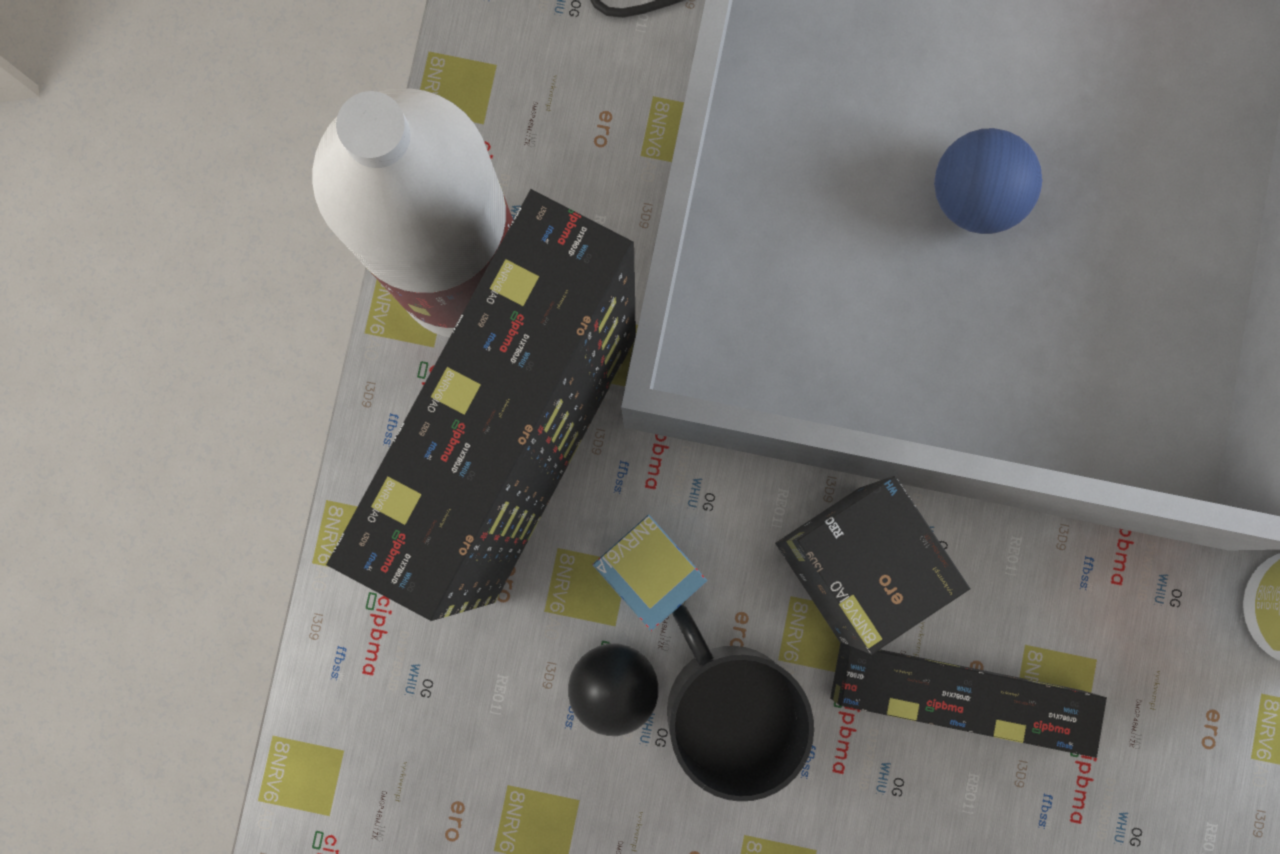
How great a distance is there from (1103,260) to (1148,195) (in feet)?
0.177

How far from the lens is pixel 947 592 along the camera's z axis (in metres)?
0.764

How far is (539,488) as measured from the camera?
790 millimetres

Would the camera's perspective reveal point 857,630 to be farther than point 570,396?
Yes

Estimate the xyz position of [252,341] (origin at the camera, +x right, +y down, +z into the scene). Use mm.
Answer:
(-454, -100, 1615)

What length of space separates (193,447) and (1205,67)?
3.797ft

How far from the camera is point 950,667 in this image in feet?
2.756

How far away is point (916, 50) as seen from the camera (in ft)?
3.029

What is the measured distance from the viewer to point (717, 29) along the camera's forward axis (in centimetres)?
80.4

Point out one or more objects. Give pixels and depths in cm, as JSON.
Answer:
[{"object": "ball", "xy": [613, 689], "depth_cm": 82.9}, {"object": "box", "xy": [872, 565], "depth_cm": 76.5}]

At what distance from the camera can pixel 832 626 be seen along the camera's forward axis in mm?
870

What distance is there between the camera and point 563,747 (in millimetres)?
882

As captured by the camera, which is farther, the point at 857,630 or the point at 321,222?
the point at 321,222

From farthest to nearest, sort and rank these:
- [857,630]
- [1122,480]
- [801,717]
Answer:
1. [1122,480]
2. [801,717]
3. [857,630]

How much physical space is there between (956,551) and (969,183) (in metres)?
0.235

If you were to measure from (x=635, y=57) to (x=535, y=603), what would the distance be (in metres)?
0.370

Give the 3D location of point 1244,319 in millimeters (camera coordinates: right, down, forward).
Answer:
(397, -71, 905)

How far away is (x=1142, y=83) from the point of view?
92.1 centimetres
